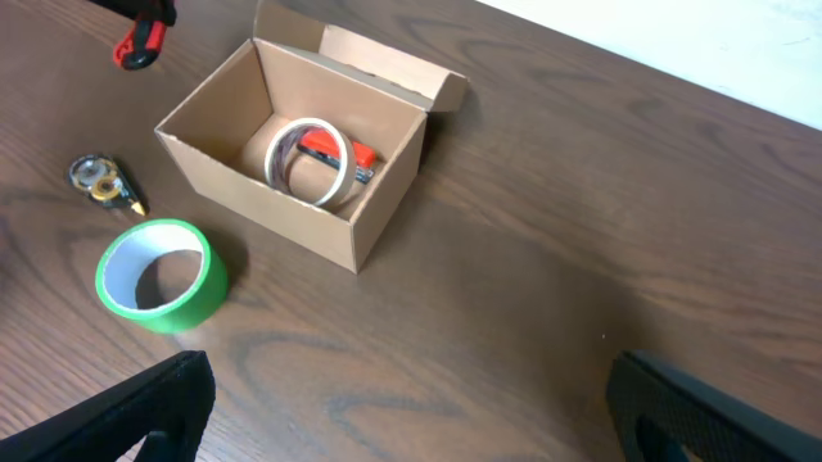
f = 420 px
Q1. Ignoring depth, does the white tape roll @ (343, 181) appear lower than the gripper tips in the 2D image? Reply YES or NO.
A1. NO

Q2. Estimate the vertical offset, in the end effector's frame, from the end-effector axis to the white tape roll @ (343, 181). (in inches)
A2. 2.0 down

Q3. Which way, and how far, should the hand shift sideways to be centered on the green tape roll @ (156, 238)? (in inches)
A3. 8.9 left

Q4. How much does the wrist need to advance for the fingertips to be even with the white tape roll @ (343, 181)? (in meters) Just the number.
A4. 0.301

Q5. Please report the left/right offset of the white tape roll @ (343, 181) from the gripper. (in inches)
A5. 2.4 left

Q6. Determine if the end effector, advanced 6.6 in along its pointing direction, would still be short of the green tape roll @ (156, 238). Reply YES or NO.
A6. YES

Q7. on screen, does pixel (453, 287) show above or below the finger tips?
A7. above

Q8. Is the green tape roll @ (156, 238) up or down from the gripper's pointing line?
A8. down

